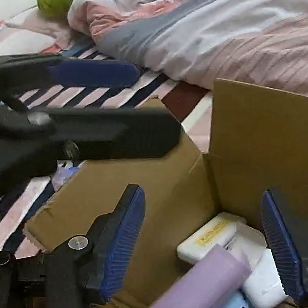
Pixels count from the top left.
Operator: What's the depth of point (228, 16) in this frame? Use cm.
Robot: 44.3 cm
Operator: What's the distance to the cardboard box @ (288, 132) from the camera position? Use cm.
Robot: 18.6 cm
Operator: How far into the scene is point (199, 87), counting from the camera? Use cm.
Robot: 52.3 cm
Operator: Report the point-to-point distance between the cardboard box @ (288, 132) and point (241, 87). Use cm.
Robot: 5.1 cm
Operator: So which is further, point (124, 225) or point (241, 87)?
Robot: point (241, 87)
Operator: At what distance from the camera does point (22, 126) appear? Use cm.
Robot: 7.4 cm
